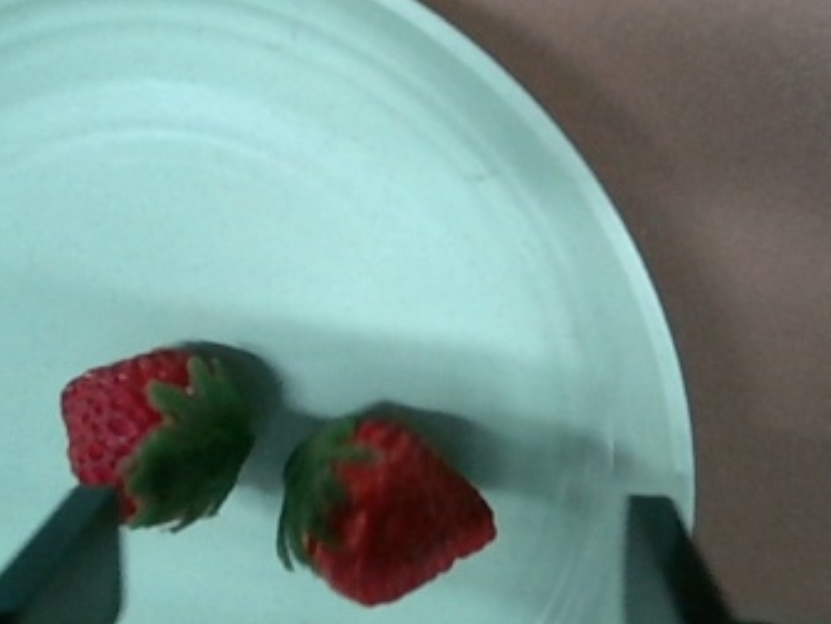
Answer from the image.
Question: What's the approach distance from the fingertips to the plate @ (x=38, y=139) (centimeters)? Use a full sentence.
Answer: To be level with the plate @ (x=38, y=139), the gripper must still advance 2.3 centimeters.

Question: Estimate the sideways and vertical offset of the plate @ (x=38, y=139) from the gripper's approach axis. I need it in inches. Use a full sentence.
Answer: In the tool frame, pointing the fingers straight at the plate @ (x=38, y=139) calls for a shift of 2.5 inches to the left and 2.8 inches up.

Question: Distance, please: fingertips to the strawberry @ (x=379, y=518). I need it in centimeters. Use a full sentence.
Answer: The distance from the fingertips to the strawberry @ (x=379, y=518) is 0.6 centimeters.

